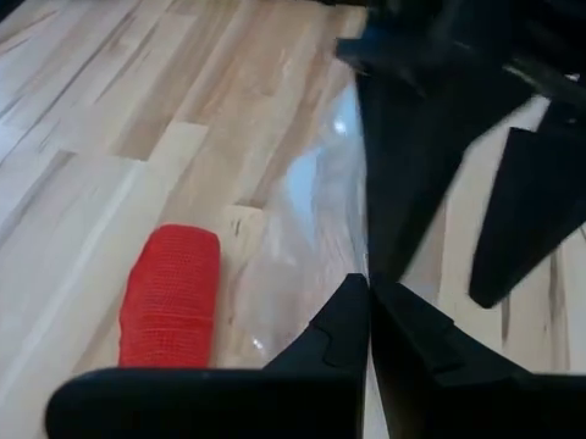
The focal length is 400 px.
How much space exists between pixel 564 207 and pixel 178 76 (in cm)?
39.5

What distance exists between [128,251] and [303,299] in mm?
146

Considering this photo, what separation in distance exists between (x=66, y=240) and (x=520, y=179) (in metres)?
0.332

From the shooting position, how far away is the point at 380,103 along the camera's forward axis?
125 mm

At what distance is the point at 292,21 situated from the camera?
47.1 cm

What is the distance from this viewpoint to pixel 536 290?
277mm

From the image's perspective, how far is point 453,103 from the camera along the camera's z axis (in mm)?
109

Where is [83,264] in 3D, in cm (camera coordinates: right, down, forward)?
(-16.5, 3.5, 32.1)

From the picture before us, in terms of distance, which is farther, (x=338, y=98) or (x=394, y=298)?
(x=338, y=98)

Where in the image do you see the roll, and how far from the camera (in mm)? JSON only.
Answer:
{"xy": [172, 296], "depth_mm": 259}

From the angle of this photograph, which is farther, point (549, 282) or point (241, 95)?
point (241, 95)

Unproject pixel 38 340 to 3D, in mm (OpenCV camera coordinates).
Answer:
(-182, 87, 292)

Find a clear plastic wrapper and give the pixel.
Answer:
[314, 232]

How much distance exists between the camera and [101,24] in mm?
490

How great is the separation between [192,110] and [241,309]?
0.217m

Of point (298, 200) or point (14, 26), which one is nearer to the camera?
point (298, 200)

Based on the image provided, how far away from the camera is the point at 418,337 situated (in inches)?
2.56

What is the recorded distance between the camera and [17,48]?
0.475m

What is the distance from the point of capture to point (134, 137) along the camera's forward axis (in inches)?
15.31
